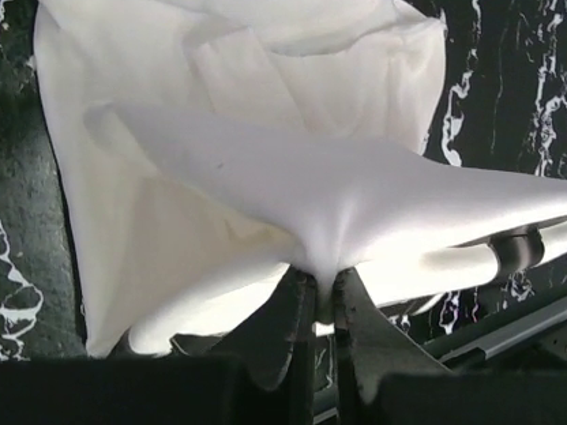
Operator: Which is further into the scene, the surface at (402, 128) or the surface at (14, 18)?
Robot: surface at (402, 128)
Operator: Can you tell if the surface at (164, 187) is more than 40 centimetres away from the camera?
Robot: No
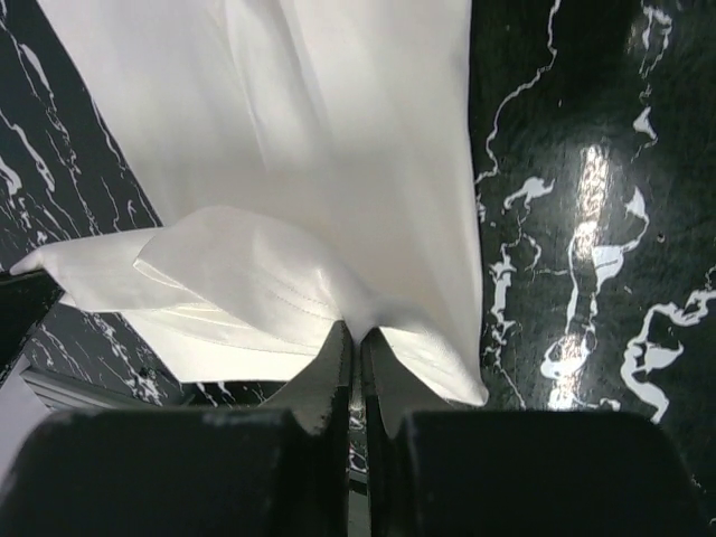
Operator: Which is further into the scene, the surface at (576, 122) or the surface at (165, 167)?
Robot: surface at (165, 167)
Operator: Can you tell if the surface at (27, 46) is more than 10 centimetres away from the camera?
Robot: Yes
